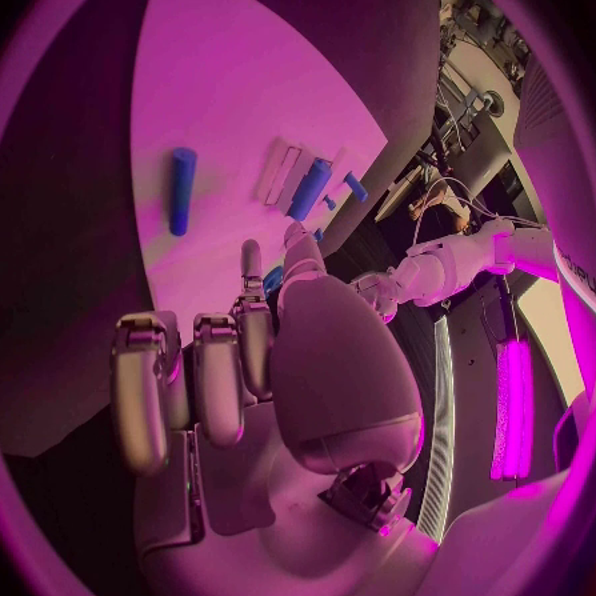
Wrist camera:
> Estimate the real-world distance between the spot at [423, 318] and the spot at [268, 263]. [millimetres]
About 2974 mm
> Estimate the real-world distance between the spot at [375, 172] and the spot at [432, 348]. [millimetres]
About 2828 mm
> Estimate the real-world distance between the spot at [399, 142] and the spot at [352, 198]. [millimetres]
About 167 mm
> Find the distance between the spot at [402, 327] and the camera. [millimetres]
About 1932 mm
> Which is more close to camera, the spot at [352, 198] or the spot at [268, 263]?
The spot at [268, 263]
